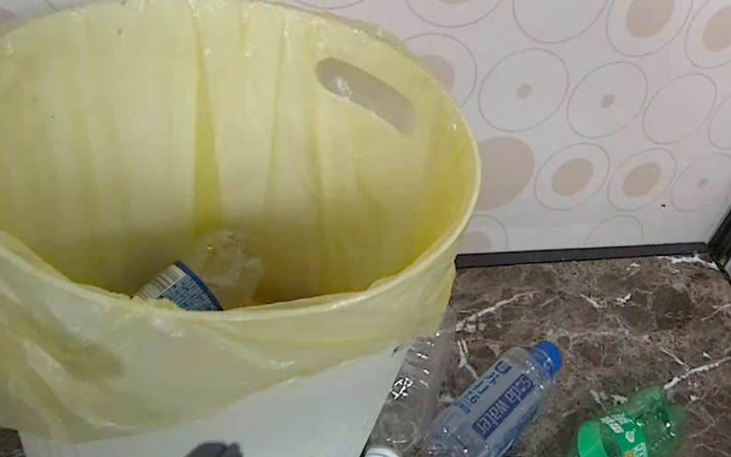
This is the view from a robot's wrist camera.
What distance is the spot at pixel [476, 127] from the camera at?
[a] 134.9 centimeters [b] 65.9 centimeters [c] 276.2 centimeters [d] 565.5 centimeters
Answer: b
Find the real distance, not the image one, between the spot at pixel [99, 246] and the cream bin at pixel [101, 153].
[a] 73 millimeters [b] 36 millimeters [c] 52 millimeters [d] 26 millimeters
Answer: a
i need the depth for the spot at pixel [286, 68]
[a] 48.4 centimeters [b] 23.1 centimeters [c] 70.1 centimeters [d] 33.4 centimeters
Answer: a
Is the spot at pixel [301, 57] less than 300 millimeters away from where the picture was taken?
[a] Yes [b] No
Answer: b
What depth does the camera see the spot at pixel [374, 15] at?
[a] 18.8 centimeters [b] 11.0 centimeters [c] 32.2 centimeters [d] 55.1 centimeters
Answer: d
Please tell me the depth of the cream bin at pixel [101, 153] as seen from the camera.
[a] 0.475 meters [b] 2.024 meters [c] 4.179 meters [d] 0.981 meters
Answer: a
